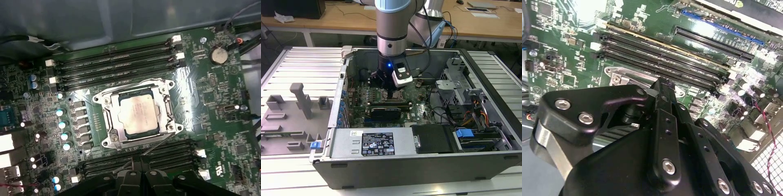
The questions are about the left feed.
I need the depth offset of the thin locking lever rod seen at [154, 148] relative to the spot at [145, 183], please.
8.8 cm
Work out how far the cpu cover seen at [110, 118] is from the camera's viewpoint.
19.4 cm
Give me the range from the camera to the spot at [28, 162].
19.5 cm
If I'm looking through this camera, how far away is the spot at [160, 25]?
17.8 cm
